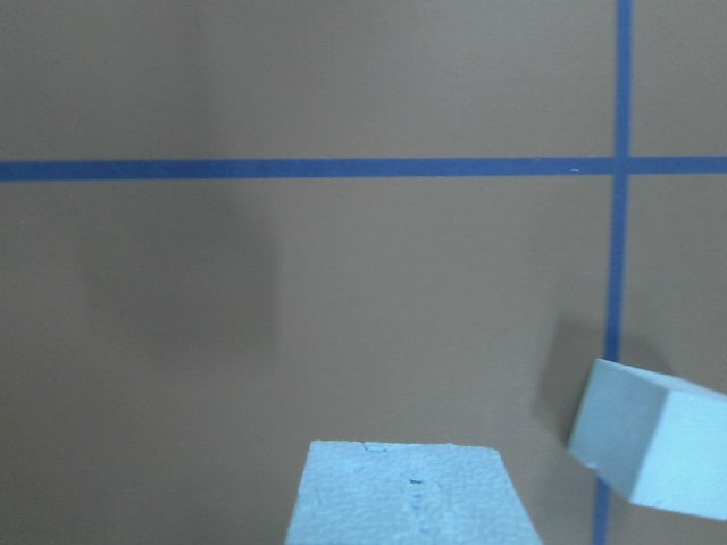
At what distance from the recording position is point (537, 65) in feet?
0.959

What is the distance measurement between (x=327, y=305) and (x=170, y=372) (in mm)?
91

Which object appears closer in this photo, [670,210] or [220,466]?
[220,466]

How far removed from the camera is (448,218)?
0.966 ft

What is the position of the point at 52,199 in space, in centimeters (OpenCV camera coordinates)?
(-15.6, -3.8, 26.4)

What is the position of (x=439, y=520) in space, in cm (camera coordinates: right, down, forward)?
(1.7, 5.5, 11.7)

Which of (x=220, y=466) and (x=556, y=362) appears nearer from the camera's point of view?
(x=220, y=466)

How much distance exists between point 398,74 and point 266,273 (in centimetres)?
12.8

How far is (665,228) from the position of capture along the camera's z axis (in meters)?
0.314

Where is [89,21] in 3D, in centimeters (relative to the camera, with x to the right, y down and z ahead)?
(-13.5, -12.5, 25.7)

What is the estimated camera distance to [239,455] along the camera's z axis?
0.959 ft

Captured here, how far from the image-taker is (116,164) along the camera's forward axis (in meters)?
0.267

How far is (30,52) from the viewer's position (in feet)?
0.838

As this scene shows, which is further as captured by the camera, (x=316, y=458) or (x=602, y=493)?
(x=602, y=493)

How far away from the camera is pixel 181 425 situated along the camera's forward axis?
0.286 metres

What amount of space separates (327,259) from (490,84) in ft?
0.430

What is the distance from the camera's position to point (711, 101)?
310 millimetres

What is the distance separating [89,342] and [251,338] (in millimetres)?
83

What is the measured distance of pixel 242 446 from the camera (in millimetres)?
292

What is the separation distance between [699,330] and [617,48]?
0.582 ft

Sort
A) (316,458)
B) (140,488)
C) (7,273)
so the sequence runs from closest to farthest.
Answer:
(316,458)
(7,273)
(140,488)

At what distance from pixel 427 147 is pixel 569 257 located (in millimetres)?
106

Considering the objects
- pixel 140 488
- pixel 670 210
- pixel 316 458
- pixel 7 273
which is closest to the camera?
pixel 316 458
